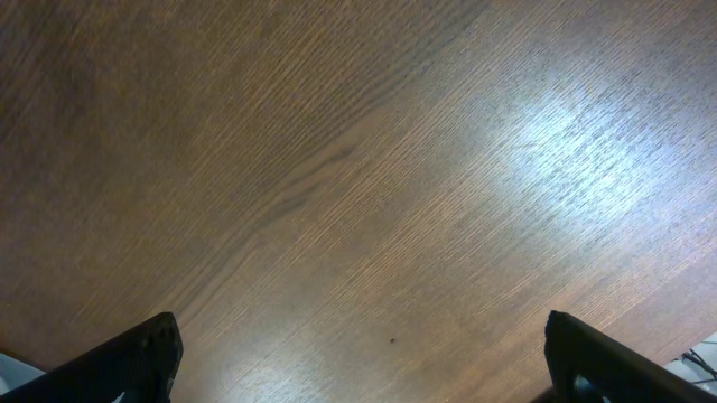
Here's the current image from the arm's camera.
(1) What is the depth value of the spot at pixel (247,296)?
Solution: about 0.290 m
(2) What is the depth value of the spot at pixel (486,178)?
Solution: about 0.268 m
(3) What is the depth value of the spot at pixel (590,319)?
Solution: about 0.328 m
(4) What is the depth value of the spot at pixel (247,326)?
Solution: about 0.301 m
